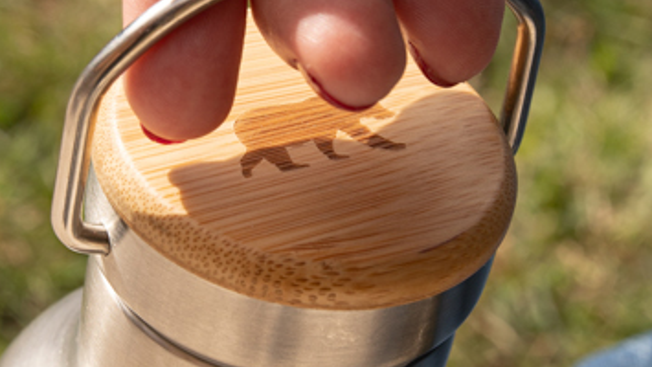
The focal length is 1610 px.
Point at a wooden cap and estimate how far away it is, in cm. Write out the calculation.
Location: (316, 189)
Opposite edges: (100, 182), (515, 197)
Size in the image = √((515 - 100)² + (197 - 182)²) = 415 px
True size ≈ 5.3 cm
Depth = focal length · true size / size in the image = 1610 · 5.3 / 415 = 20.6 cm
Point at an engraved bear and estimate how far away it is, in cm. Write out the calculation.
Location: (303, 131)
Opposite edges: (239, 138), (393, 112)
Size in the image = √((393 - 239)² + (138 - 112)²) = 156 px
True size ≈ 2.1 cm
Depth = focal length · true size / size in the image = 1610 · 2.1 / 156 = 21.7 cm
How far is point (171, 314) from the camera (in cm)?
19.7
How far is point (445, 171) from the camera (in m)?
0.21
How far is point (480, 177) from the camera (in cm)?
21.0
